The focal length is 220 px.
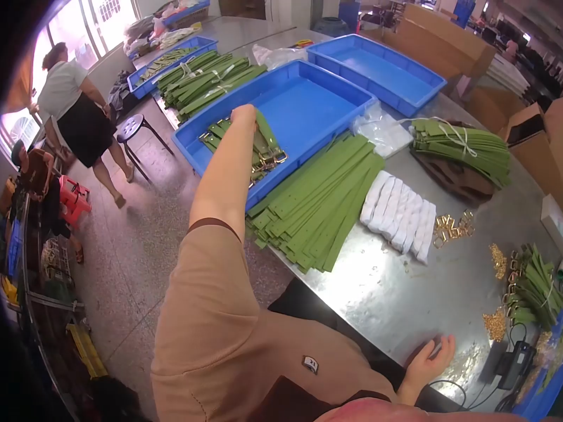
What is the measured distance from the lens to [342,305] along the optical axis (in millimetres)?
425

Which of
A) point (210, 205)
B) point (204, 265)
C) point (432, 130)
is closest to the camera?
point (204, 265)

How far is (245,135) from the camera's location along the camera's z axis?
0.435 metres

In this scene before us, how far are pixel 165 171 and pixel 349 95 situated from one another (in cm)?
154.7

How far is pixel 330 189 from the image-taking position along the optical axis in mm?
495

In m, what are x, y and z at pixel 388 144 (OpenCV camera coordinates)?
(0.295, -0.190, 0.535)

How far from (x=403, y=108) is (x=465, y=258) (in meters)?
0.544

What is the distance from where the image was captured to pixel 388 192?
483 millimetres

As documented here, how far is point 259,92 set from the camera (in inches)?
27.59

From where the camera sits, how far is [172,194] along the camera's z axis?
1.574 metres

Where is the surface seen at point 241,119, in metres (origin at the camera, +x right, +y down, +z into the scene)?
(-0.095, -0.199, 0.443)

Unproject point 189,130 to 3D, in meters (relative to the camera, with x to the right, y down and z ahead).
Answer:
(-0.316, -0.261, 0.635)

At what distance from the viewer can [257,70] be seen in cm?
66.7

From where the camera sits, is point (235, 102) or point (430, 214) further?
point (235, 102)

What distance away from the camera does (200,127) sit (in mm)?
655

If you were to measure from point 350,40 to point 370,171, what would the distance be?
33.57 inches

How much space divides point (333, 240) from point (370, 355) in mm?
323

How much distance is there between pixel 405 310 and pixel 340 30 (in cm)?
248.2

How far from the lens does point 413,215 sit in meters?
0.450

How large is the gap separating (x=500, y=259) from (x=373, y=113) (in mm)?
619

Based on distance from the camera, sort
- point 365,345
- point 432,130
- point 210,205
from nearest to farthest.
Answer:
point 210,205
point 365,345
point 432,130

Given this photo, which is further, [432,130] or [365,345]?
[432,130]

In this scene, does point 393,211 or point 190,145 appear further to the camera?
point 190,145
